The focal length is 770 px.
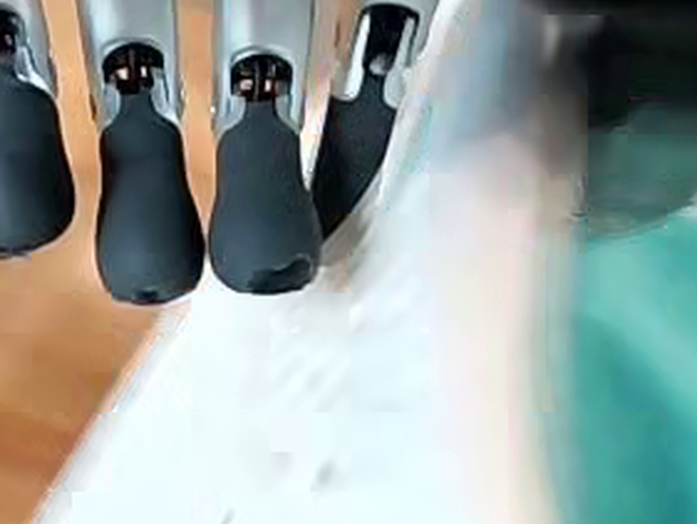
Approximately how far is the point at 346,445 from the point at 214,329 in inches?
1.19

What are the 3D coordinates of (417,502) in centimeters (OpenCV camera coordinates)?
(0.6, 2.2, 7.3)

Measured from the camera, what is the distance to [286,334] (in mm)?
94

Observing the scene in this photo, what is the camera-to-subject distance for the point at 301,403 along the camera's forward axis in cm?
9.1

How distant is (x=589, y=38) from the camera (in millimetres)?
70

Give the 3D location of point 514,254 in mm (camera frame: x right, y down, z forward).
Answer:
(14, -1, 72)

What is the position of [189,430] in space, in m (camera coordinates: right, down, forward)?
(-0.022, 0.024, 0.106)

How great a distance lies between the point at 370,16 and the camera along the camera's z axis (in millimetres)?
104

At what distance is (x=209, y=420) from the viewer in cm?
10.4

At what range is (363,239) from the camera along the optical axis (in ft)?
0.277

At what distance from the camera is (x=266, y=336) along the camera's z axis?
0.318ft

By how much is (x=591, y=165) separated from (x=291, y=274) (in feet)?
0.105

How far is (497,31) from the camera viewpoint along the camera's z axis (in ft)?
0.225

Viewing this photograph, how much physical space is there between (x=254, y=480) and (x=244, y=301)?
0.022 metres

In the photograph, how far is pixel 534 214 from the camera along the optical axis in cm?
7.2

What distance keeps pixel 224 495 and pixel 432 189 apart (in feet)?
0.165
